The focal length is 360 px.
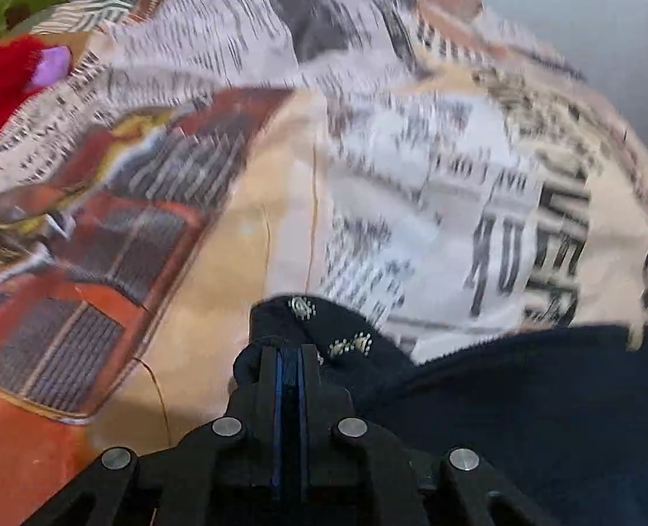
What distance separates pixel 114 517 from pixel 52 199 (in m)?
0.15

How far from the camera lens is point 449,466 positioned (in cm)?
6.8

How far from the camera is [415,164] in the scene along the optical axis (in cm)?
18.6

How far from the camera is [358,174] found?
0.19 meters

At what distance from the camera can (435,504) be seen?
0.213 ft

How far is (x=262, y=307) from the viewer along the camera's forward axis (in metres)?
0.16

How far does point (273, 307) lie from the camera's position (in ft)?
0.50

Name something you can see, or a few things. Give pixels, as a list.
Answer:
- navy garment (552, 444)

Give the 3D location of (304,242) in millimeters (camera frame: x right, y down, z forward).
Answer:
(-10, -10, 179)

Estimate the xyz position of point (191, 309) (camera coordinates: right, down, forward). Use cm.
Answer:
(-5.8, 2.1, 14.8)

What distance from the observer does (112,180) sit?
14.9 cm

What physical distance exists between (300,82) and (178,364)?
23.9cm

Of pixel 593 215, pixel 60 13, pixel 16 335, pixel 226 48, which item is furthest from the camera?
pixel 60 13

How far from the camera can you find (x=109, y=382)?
0.11 metres

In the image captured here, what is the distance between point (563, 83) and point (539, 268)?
0.39 meters

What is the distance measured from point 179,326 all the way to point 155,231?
44 mm

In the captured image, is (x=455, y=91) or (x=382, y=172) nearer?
(x=382, y=172)

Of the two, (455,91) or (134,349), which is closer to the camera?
(134,349)
